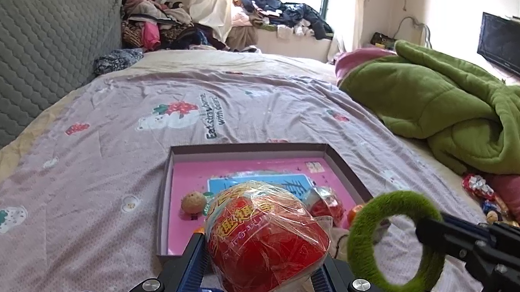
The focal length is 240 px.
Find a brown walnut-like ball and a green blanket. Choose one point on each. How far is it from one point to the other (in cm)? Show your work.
Brown walnut-like ball: at (191, 202), depth ≈ 30.5 cm
Green blanket: at (453, 116), depth ≈ 52.0 cm
Gap across the image ≈ 69.6 cm
Depth gap = 52.0 − 30.5 = 21.5 cm
Distance = √(gap across the image² + depth gap²) = √(69.6² + 21.5²) = 72.8 cm
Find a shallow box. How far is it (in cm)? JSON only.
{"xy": [163, 205], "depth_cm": 30.2}
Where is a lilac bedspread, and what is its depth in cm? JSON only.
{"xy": [80, 190], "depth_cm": 30.7}
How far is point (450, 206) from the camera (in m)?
0.372
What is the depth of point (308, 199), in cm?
31.2
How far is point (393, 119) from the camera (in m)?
0.665
